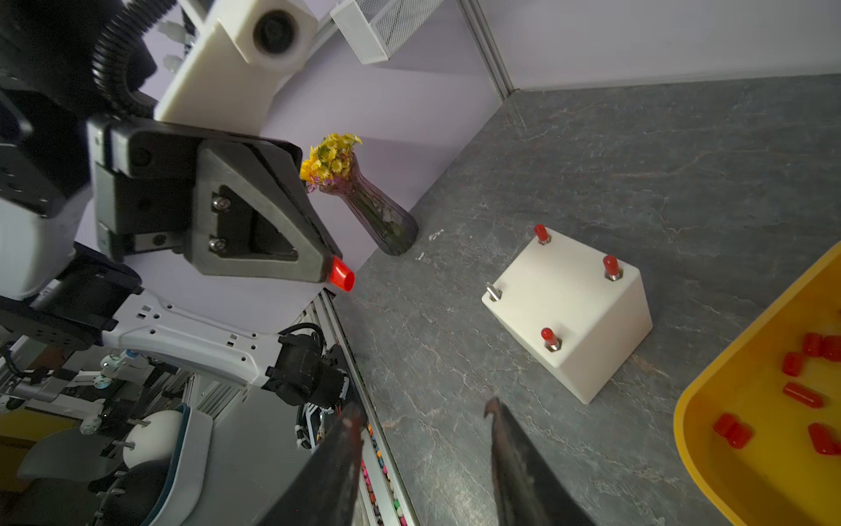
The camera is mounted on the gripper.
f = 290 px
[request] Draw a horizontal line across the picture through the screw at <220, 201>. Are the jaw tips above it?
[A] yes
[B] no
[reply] [B]
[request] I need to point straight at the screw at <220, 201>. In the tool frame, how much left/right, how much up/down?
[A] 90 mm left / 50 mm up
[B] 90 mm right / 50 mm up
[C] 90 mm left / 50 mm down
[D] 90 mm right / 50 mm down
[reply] [A]
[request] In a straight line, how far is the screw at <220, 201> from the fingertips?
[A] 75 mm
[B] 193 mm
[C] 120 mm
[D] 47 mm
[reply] [C]
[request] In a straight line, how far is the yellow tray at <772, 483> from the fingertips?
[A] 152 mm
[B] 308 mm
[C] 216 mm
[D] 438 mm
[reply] [B]
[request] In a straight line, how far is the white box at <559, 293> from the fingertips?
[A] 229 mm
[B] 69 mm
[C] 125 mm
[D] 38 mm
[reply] [A]
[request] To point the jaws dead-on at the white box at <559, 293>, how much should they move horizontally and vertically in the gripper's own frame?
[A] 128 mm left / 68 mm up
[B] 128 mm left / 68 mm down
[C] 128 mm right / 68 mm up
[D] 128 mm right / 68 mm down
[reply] [D]
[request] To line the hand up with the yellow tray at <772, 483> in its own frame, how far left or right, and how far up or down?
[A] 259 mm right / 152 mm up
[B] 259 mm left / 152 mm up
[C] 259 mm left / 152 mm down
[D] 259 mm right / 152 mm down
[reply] [D]
